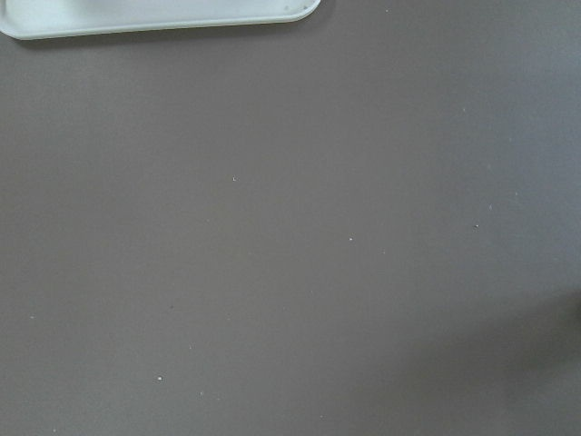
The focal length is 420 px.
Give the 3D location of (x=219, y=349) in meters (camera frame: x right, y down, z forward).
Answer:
(-0.062, 0.111, 0.366)

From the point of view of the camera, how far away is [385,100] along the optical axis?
1.237 feet

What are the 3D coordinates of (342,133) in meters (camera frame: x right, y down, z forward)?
(0.046, -0.077, 0.376)

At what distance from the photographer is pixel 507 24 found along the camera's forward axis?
0.38m

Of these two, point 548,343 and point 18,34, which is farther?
point 18,34

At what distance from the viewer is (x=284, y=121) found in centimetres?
37.9

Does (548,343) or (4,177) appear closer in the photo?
(548,343)

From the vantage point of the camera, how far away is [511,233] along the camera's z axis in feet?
1.20

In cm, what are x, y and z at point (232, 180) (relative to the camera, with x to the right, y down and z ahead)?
(-5.2, -3.6, 37.6)

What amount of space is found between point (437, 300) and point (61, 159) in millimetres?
357

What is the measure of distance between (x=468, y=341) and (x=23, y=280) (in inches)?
15.51

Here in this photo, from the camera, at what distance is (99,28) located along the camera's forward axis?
381 mm

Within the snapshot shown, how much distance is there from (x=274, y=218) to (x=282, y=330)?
0.10 metres

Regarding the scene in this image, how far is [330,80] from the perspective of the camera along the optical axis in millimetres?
380

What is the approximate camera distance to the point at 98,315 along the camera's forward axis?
0.37 m

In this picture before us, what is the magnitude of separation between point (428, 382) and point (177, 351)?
217 millimetres

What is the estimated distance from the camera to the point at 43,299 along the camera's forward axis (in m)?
0.37

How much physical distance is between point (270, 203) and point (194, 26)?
0.17 meters

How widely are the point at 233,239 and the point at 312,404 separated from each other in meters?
0.16

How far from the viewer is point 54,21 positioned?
1.264ft
